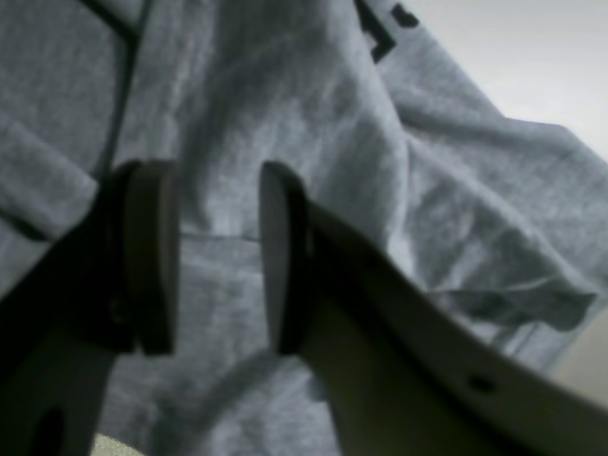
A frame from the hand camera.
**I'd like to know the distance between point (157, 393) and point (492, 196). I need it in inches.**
About 6.7 inches.

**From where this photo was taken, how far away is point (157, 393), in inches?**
About 7.5 inches.

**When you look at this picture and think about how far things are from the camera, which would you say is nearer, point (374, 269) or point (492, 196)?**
Point (374, 269).

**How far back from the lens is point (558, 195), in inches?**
About 10.0 inches.

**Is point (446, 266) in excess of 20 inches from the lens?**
No.

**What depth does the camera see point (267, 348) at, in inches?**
About 8.0 inches.

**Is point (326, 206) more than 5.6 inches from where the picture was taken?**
Yes.

